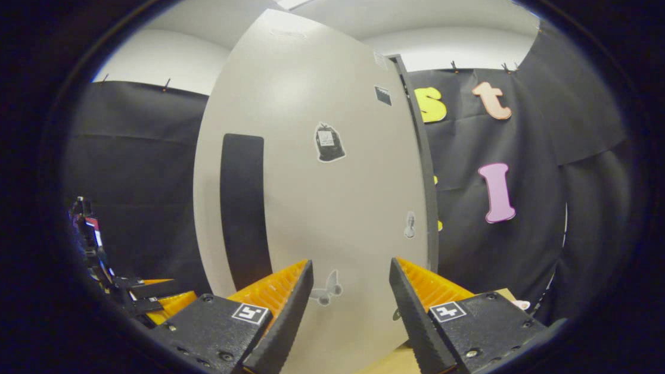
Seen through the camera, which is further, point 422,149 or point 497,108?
point 497,108

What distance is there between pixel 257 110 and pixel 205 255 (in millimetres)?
158

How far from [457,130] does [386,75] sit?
64.2cm

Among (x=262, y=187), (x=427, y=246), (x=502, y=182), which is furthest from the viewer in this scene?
(x=502, y=182)

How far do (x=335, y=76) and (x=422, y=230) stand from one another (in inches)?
13.19

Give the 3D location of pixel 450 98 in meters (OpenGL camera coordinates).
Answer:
(0.622, 0.543, -0.774)

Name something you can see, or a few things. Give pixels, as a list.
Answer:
- dark vertical handle (243, 213)

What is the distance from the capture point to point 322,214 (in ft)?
0.657

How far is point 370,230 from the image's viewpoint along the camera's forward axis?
238 millimetres

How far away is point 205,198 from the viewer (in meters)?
0.127

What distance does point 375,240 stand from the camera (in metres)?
0.242

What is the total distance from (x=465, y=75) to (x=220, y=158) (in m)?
1.246

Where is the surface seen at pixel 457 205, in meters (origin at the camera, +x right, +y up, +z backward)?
(0.557, -0.093, -0.721)

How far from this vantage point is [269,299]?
8.8 centimetres

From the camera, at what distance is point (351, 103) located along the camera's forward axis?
0.254 metres

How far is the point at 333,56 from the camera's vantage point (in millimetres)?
251

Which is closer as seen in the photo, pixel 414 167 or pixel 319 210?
pixel 319 210

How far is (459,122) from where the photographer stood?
744mm
